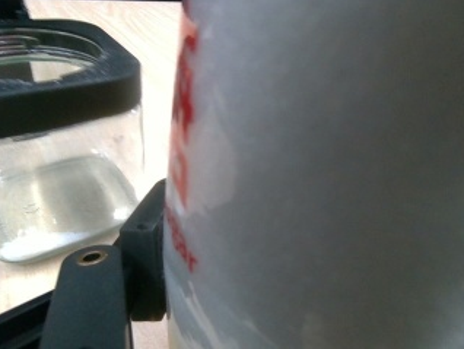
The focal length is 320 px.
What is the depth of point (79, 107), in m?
0.112
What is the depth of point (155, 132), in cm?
23.7
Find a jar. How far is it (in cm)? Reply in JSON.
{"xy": [40, 119], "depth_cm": 10.5}
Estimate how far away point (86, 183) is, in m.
0.143
